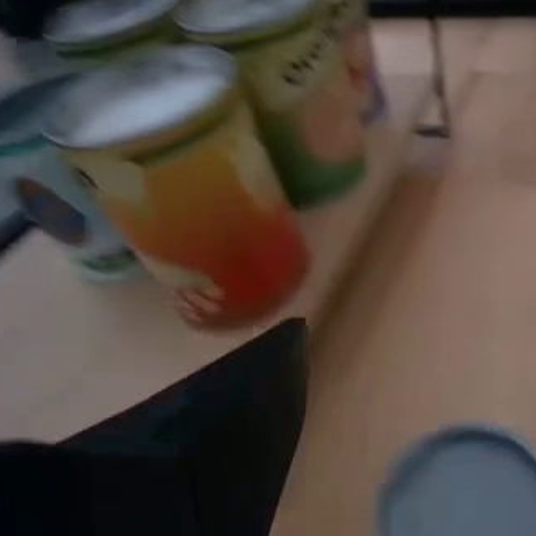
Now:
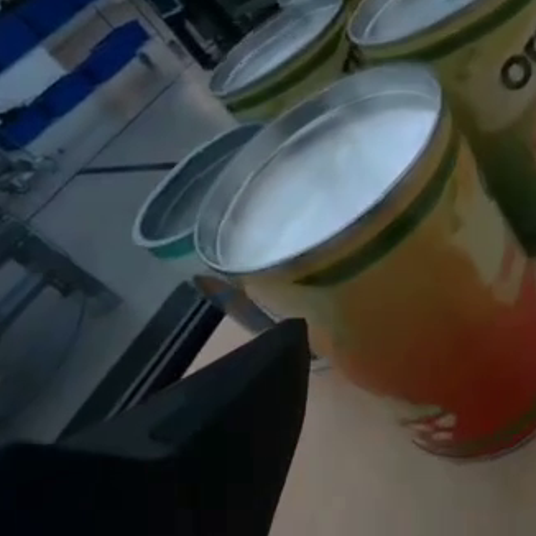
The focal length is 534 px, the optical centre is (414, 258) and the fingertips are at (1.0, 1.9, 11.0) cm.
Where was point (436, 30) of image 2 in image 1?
[242, 33]
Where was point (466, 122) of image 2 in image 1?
[251, 97]
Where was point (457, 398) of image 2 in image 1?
[224, 276]
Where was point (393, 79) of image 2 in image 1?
[205, 57]
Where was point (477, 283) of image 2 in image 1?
[242, 188]
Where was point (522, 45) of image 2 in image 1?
[298, 57]
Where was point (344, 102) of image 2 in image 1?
[168, 64]
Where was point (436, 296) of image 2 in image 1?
[215, 192]
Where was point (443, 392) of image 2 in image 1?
[214, 268]
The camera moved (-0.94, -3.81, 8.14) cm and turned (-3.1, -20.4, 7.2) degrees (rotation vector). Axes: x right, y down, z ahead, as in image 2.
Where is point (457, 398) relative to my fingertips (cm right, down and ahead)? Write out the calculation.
Match in image 1: (224, 276)
Lens distortion: small
Without the rotation = (224, 276) rotated by (3.1, 20.4, -7.2) degrees = (423, 257)
Disparity in y = 257 − 398 = -141 px
Pixels from centre = 257 − 258 = -1 px
Depth = (focal length × move down − pixels from centre × move ahead) ÷ disparity = (534 × (-3.81) − (-1) × 8.14) ÷ (-141) = (-2034.54 − (-8.14)) ÷ (-141) = -2026.4 ÷ (-141) = 14.4 cm
Right of the camera = (x − centre x) × depth ÷ focal length = (457 − 414) × 14.4 ÷ 534 = 1.2 cm
Down from the camera = (y − centre y) × depth ÷ focal length = (398 − 258) × 14.4 ÷ 534 = 3.8 cm
From the fingertips = (right, down, depth) − fingertips = (1.2, 3.8, 14.4) − (1.0, 1.9, 11.0) = (0.2, 1.9, 3.4) cm
Between the fingers? no
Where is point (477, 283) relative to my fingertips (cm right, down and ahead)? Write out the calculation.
Match in image 1: (242, 188)
Lens distortion: small
Without the rotation = (242, 188) rotated by (3.1, 20.4, -7.2) degrees = (428, 172)
Disparity in y = 172 − 283 = -111 px
Pixels from centre = 172 − 258 = -86 px
Depth = (focal length × move down − pixels from centre × move ahead) ÷ disparity = (534 × (-3.81) − (-86) × 8.14) ÷ (-111) = (-2034.54 − (-700.04)) ÷ (-111) = -1334.5 ÷ (-111) = 12.0 cm
Right of the camera = (x − centre x) × depth ÷ focal length = (477 − 414) × 12.0 ÷ 534 = 1.4 cm
Down from the camera = (y − centre y) × depth ÷ focal length = (283 − 258) × 12.0 ÷ 534 = 0.6 cm
From the fingertips = (right, down, depth) − fingertips = (1.4, 0.6, 12.0) − (1.0, 1.9, 11.0) = (0.4, -1.3, 1.0) cm
Between the fingers? maybe
